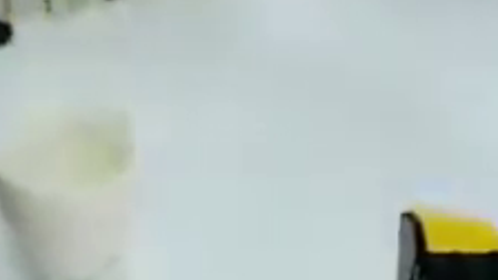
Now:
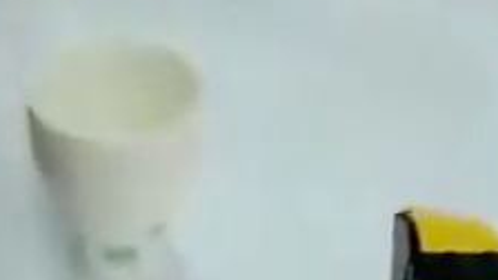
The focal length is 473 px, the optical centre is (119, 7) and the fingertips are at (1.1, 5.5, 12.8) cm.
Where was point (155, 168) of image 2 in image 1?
[106, 211]
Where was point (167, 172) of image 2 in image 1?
[119, 213]
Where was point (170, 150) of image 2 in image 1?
[111, 195]
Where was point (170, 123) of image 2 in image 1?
[110, 173]
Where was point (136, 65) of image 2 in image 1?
[86, 128]
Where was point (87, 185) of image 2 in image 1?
[47, 230]
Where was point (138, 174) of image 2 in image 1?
[92, 217]
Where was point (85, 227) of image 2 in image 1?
[47, 266]
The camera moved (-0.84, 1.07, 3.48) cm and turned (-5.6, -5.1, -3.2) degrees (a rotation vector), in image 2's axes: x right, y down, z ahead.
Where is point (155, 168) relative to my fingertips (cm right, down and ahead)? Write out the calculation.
Match in image 1: (106, 211)
Lens distortion: too large to triangulate
Depth ≈ 16.9 cm
Right of the camera ≈ 1.3 cm
Down from the camera ≈ 6.0 cm
Offset = (right, down, depth) - fingertips = (1.3, 6.0, 16.9) - (1.1, 5.5, 12.8) = (0.2, 0.5, 4.1) cm
Between the fingers? no
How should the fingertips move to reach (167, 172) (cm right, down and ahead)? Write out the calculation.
Match in image 1: (119, 213)
Lens distortion: too large to triangulate
Depth ≈ 17.3 cm
Right of the camera ≈ 1.9 cm
Down from the camera ≈ 6.3 cm
Offset = (right, down, depth) - fingertips = (1.9, 6.3, 17.3) - (1.1, 5.5, 12.8) = (0.8, 0.8, 4.5) cm
Between the fingers? no
